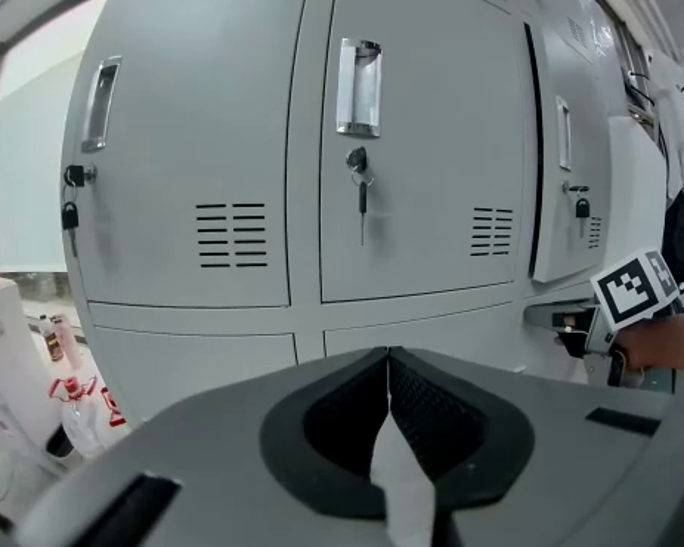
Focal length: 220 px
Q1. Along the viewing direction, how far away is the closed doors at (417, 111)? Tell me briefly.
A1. Approximately 18.2 cm.

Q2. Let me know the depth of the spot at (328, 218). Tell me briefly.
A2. I'd estimate 20.7 cm.

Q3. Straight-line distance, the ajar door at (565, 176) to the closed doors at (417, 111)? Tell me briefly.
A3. Best guess: 24.4 cm.

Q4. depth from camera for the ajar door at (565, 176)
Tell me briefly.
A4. It's about 19.9 cm away.

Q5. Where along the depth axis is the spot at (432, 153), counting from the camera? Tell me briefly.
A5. It's about 19.7 cm away.

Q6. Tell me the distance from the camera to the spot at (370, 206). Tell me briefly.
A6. Approximately 20.8 cm.

